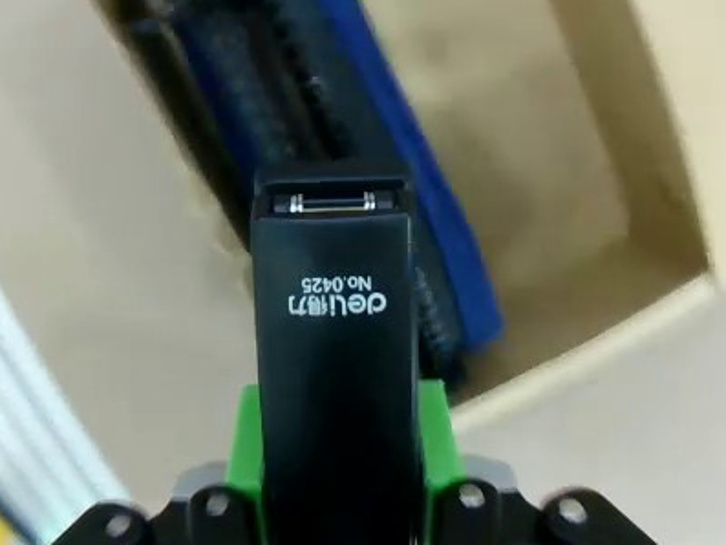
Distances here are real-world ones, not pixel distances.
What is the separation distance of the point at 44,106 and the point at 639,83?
277 millimetres

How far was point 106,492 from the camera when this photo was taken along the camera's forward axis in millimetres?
529

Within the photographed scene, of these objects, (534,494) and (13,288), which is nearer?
(13,288)

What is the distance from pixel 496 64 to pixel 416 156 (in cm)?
10.3

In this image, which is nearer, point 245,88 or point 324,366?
point 324,366

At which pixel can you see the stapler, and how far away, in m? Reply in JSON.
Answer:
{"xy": [337, 370], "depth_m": 0.104}

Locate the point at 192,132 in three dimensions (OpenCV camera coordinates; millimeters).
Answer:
(-67, -55, 252)

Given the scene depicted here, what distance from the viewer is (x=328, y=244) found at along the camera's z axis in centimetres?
10.2

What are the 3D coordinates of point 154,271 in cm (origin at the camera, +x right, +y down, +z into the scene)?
(-10.7, 0.0, 32.8)

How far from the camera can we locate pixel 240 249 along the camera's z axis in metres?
0.25

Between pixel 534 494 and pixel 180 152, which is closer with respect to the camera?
pixel 180 152

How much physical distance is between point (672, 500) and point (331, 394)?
16.77 inches

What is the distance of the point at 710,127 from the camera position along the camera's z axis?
24.2 centimetres

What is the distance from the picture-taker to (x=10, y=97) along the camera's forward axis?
0.947 ft

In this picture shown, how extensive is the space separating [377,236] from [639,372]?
13.18 inches

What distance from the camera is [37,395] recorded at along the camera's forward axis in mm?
492

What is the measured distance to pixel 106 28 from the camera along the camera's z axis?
0.689 ft

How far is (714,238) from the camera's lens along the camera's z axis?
26.0 cm
